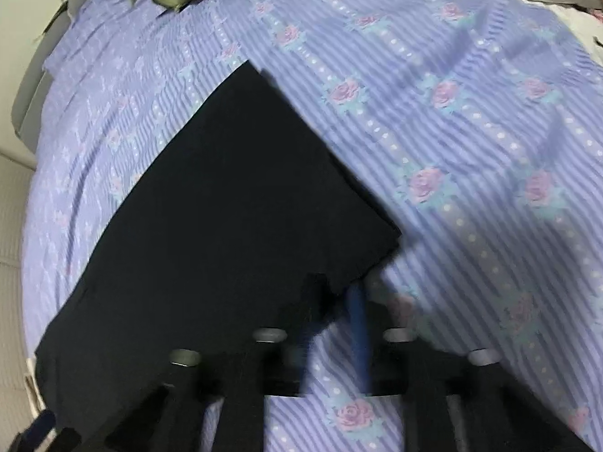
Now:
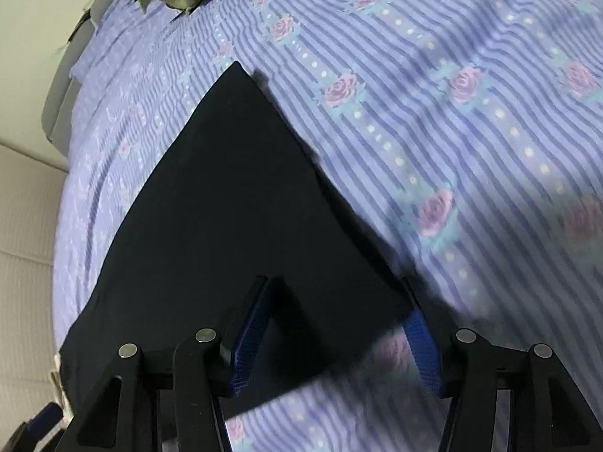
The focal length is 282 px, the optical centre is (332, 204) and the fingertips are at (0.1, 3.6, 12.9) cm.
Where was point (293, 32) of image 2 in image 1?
[299, 40]
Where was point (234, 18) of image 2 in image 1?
[236, 20]
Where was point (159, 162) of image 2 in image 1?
[163, 150]
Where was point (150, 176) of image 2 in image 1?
[152, 164]
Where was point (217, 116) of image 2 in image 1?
[228, 108]
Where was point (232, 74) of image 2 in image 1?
[243, 71]
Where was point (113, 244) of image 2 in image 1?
[104, 234]
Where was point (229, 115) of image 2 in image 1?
[243, 106]
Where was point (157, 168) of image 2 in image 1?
[160, 156]
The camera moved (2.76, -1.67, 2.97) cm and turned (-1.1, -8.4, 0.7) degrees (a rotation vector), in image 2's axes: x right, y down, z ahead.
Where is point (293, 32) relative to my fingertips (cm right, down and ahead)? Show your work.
In image 1: (299, 40)
Lens distortion: large, but it has little effect on this depth
Without the rotation = (299, 40) rotated by (1.1, 8.4, -0.7) degrees = (338, 34)
Parallax in x = 338 - 293 = 45 px
Pixels from centre = 338 - 332 = 6 px
Depth = (focal length * move right - pixels from centre * move ahead) / parallax = (282 * 2.76 - 6 * 2.97) / 45 = (778.32 - 17.82) / 45 = 760.5 / 45 = 16.9 cm
Right of the camera ~ -2.7 cm
Down from the camera ~ -12.1 cm
From the fingertips = (right, down, depth) - fingertips = (-2.7, -12.1, 16.9) - (0.1, 3.6, 12.9) = (-2.8, -15.7, 4.0) cm
Would closing now pinch that exact spot? no
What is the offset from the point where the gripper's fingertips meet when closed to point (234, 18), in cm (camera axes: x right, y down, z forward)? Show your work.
In image 1: (236, 20)
Lens distortion: large, but it has little effect on this depth
Without the rotation = (236, 20) rotated by (1.1, 8.4, -0.7) degrees = (277, 20)
Parallax in x = 277 - 234 = 43 px
Pixels from centre = 277 - 332 = -55 px
Depth = (focal length * move right - pixels from centre * move ahead) / parallax = (282 * 2.76 - (-55) * 2.97) / 43 = (778.32 - (-163.35)) / 43 = 941.67 / 43 = 21.9 cm
Right of the camera ~ -9.6 cm
Down from the camera ~ -18.3 cm
From the fingertips = (right, down, depth) - fingertips = (-9.6, -18.3, 21.9) - (0.1, 3.6, 12.9) = (-9.7, -21.9, 9.0) cm
Would closing now pinch that exact spot? no
